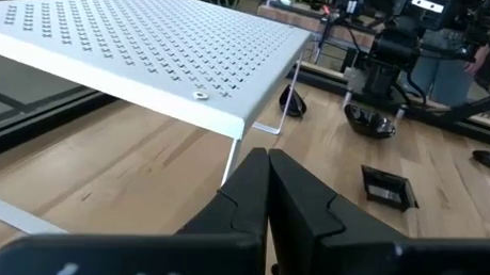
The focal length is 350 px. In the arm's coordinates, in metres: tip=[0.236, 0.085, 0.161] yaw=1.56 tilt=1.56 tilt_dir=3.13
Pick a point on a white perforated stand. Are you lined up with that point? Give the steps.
White perforated stand: pixel (120, 47)
Spot straight below the gripper: below the picture
Gap right in the picture ≈ -0.095 m
Gap up in the picture ≈ 0.144 m
Picture right, in the arm's axes = (cos(yaw), sin(yaw)) = (cos(1.56), sin(1.56)) = (0.011, 1.000)
Picture up, in the arm's axes = (-sin(yaw), cos(yaw)) = (-1.000, 0.011)
Move = gap right · picture right + gap up · picture up = -0.095 · (0.011, 1.000) + 0.144 · (-1.000, 0.011) = (-0.145, -0.093) m
New position = tip + move = (0.236, 0.085) + (-0.145, -0.093) = (0.091, -0.008) m
Length of the move = √((-0.145)² + (-0.093)²) = 0.172 m
Lined up (within 0.02 m)? 0.172 ≥ 0.02, so no
